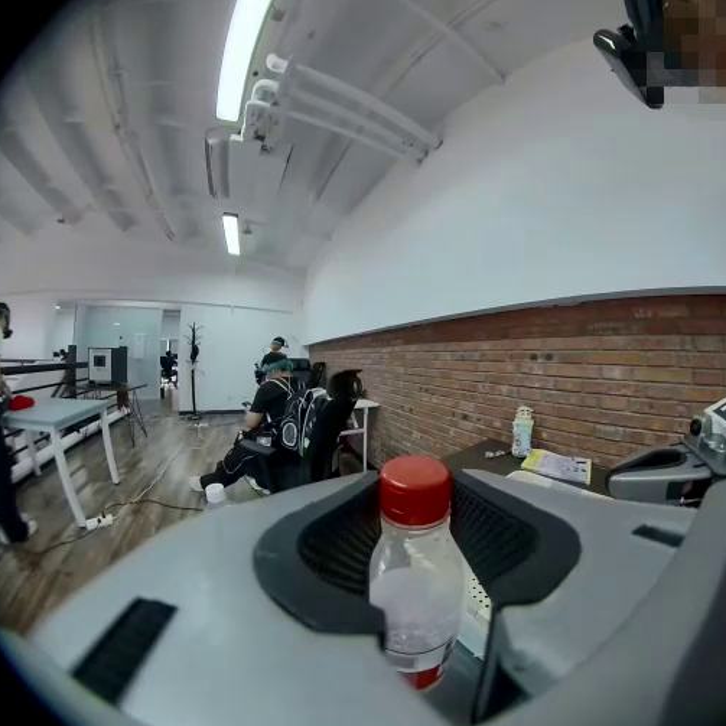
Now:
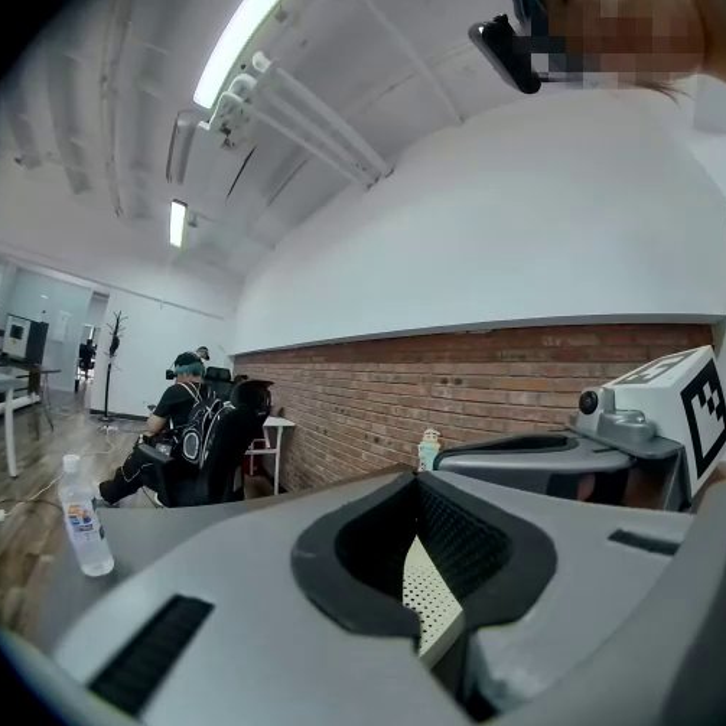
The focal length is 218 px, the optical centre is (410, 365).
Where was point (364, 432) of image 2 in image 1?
[451, 409]
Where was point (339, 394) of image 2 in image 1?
[422, 374]
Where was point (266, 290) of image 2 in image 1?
[331, 281]
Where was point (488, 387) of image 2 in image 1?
[580, 362]
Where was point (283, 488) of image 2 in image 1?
[371, 464]
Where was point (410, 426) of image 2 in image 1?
[500, 403]
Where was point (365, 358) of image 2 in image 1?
[447, 338]
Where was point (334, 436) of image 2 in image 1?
[419, 414]
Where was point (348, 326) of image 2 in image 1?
[427, 308]
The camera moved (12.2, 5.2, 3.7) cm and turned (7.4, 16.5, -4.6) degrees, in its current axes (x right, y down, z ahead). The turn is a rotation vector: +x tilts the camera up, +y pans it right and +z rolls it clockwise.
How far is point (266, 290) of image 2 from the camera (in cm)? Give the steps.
Match in image 1: (331, 281)
Lens distortion: too large to triangulate
Estimated depth ≈ 261.2 cm
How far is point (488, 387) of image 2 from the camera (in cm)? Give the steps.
Match in image 1: (580, 362)
Lens distortion: too large to triangulate
Estimated depth ≈ 91.4 cm
